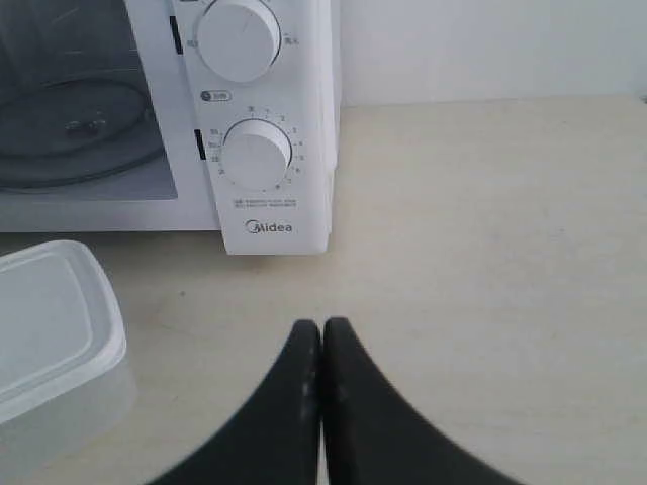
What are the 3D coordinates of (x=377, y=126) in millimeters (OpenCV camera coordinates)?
(70, -118, 619)

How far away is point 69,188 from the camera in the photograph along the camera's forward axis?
1.427ft

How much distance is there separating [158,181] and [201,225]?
0.186 ft

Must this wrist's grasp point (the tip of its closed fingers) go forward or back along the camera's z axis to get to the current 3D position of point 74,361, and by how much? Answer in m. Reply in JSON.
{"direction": "forward", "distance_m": 0.147}

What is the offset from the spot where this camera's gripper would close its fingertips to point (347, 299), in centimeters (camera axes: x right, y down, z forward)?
(2.0, 2.7, 25.6)

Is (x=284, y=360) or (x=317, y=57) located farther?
(x=317, y=57)

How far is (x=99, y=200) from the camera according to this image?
16.42 inches

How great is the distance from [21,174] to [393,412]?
0.478 metres

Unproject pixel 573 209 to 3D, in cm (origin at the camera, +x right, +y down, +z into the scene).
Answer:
(22.7, -1.1, 45.2)

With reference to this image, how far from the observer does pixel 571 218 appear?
44.1 cm

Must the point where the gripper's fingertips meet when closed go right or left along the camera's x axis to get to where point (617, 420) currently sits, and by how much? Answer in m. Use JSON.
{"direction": "right", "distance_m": 0.168}

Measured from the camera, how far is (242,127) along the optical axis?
1.054 ft

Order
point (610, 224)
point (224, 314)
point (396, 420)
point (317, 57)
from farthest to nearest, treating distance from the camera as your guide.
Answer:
1. point (610, 224)
2. point (224, 314)
3. point (317, 57)
4. point (396, 420)

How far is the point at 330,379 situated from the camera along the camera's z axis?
95mm

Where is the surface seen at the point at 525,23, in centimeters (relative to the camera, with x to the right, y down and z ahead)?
(24.1, -23.4, 59.5)

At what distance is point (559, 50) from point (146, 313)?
0.557 meters

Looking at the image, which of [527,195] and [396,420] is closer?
[396,420]

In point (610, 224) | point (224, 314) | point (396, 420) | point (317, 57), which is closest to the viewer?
point (396, 420)

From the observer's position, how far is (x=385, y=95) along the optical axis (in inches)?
25.99

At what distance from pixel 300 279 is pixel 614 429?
0.226 m

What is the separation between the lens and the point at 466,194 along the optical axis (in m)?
0.483

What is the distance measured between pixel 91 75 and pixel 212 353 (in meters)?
0.479

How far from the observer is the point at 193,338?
35.3 centimetres

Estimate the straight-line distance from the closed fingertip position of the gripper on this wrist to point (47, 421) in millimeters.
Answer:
224

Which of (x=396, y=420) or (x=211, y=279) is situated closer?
(x=396, y=420)

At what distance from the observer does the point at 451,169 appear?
0.524 meters

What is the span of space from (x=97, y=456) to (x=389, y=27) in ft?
1.745
